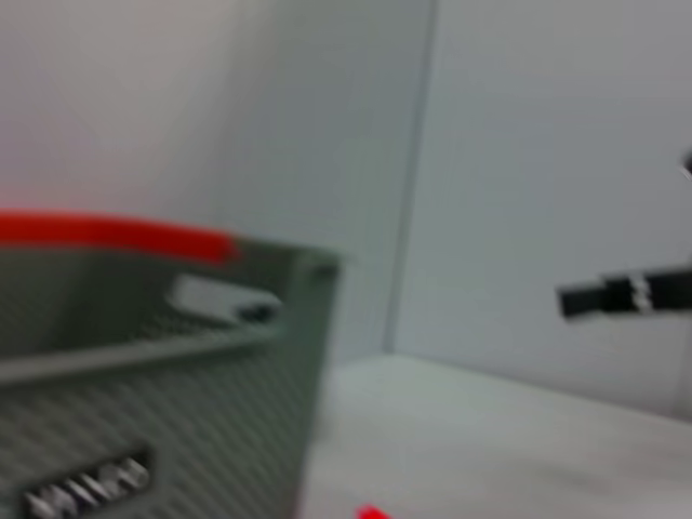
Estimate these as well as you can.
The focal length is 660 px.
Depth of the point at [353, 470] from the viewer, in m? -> 0.554 m
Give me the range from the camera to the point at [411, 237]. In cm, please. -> 96.5 cm
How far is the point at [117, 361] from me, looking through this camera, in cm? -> 24.7 cm
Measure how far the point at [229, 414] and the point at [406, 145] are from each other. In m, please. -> 0.666 m
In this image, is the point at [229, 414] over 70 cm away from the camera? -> No
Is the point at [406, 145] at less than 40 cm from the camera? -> No
